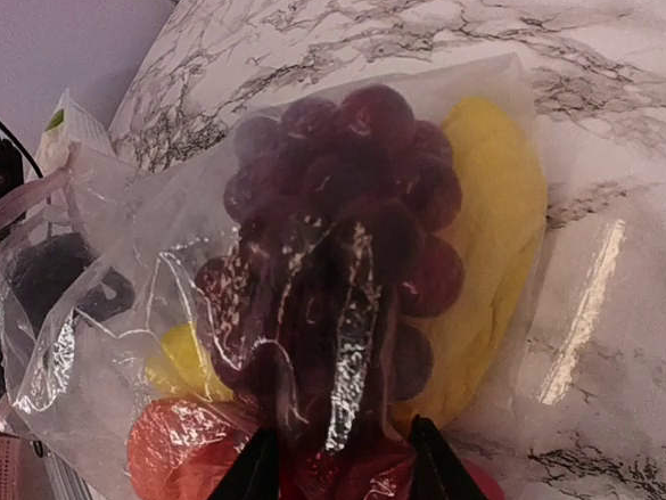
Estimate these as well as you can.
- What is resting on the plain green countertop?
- The countertop is not green; it is white with a dark marbled pattern, and a plastic bag of fruit rests on it.
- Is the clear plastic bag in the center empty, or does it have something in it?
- The clear plastic bag has items inside it.
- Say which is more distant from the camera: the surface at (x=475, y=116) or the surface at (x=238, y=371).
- the surface at (x=475, y=116)
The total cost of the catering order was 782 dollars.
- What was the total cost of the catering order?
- 782 dollars
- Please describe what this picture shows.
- The picture shows a cluster of dark purple grapes and yellow and red items seen through clear plastic on a marble-patterned surface, with dark gripper tips at the lower edge.
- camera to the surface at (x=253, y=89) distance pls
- 12.0 inches
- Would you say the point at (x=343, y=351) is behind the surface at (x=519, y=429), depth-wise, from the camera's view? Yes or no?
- no
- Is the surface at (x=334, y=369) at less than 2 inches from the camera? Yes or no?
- no
